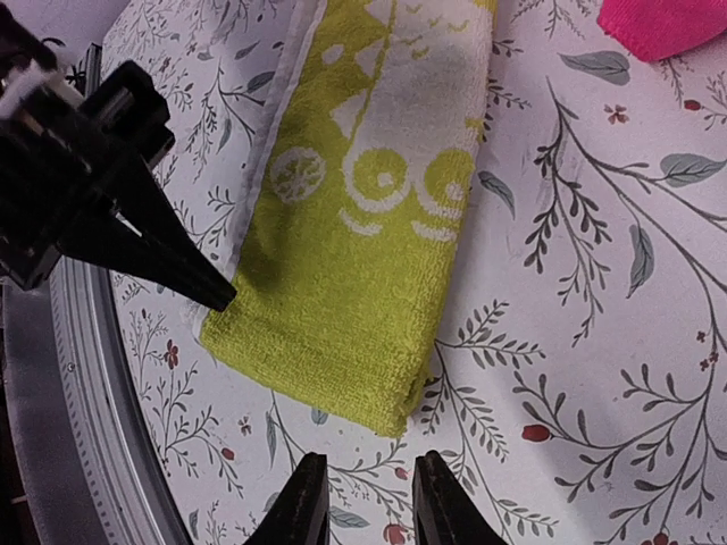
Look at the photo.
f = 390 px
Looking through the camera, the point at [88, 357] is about 0.303 metres away.
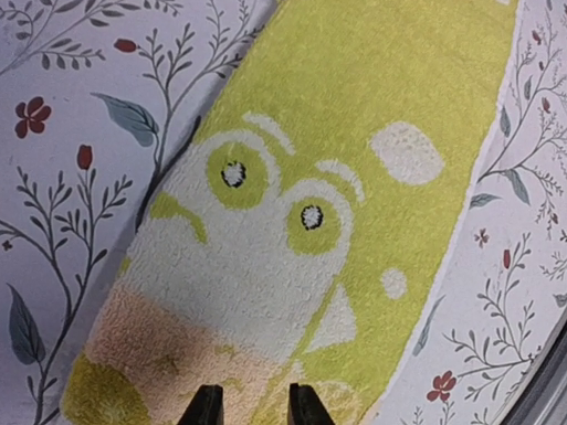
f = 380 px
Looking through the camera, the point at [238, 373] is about 0.134 metres away.
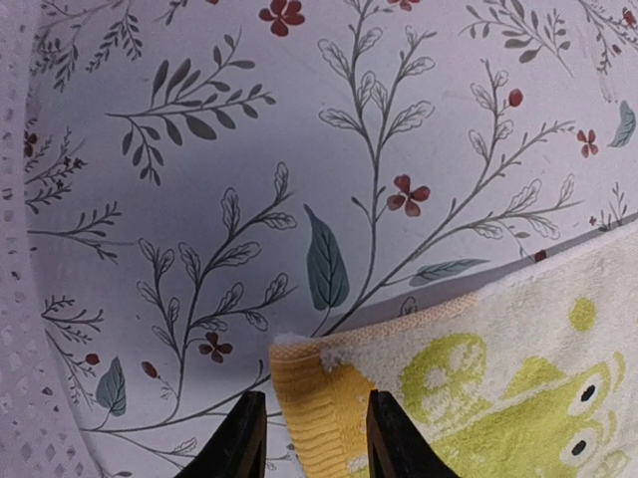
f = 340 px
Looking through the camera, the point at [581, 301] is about 0.109 metres away.
